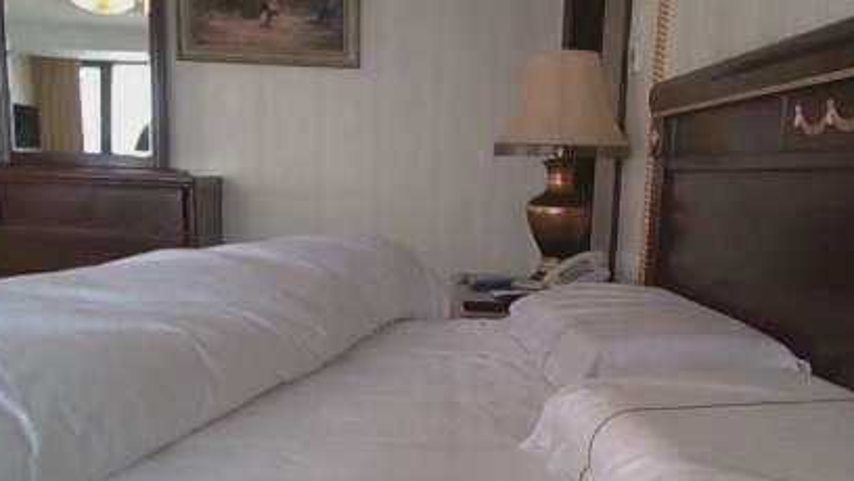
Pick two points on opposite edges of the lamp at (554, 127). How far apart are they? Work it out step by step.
Real size ~ 58.5 cm
Opposite edges: (532, 57), (588, 235)
Apparent size = sqrt((588 - 532)**2 + (235 - 57)**2) = 187 px
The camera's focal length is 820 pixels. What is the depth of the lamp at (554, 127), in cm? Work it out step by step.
Distance = focal length * real size / apparent size = 820 * 58.5 / 187 = 256.5 cm
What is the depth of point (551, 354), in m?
1.516
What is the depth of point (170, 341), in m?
1.077
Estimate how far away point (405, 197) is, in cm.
388.9
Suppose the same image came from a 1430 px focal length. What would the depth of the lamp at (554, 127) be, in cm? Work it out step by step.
Distance = focal length * real size / apparent size = 1430 * 58.5 / 187 = 447.4 cm
